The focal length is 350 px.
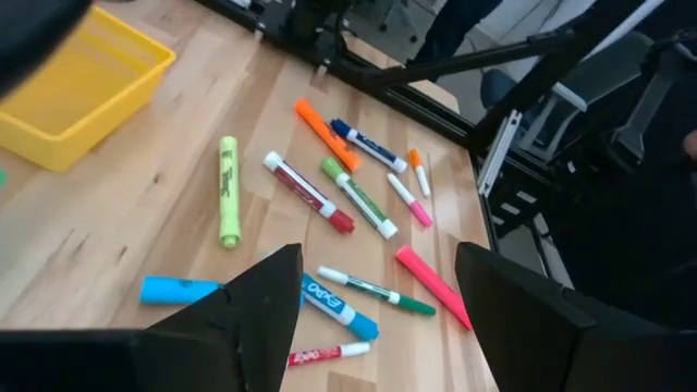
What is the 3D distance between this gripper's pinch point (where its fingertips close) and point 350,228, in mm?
268

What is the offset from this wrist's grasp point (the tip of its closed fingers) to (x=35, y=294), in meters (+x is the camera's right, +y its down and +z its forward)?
(-0.213, 0.042, 0.114)

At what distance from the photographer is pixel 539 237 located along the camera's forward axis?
2448 millimetres

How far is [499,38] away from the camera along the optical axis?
13.907ft

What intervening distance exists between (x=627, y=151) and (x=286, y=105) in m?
0.613

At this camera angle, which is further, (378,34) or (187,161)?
(378,34)

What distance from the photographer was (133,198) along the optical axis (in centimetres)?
29.2

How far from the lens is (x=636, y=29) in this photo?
7.613 ft

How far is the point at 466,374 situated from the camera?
356 mm

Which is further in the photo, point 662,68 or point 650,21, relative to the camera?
point 650,21

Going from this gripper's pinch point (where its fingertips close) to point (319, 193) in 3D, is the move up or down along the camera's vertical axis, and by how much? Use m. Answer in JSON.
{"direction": "up", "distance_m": 0.026}

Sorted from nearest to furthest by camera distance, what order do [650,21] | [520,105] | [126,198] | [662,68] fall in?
1. [126,198]
2. [520,105]
3. [662,68]
4. [650,21]

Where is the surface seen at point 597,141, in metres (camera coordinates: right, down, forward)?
(0.476, -0.113, 0.675)

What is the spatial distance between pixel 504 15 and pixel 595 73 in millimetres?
2695

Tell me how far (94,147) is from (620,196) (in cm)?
259.5

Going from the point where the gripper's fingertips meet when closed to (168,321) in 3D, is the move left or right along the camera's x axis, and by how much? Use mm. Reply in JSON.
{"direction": "left", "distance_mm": 41}

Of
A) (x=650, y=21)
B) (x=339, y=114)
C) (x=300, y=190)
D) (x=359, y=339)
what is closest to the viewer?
(x=359, y=339)

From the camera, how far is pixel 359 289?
13.59 inches

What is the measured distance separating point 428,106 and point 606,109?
1499 mm

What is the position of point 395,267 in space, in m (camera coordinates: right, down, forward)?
(0.050, 0.076, 0.394)

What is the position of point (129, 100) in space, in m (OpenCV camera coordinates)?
(-0.191, -0.085, 0.301)

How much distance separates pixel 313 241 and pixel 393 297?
0.326 ft

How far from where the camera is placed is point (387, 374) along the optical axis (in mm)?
313

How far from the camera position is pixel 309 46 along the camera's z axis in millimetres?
540

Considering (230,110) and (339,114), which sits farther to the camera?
(339,114)

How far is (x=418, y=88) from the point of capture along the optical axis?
2.267 ft

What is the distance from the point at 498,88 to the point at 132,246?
2022 millimetres
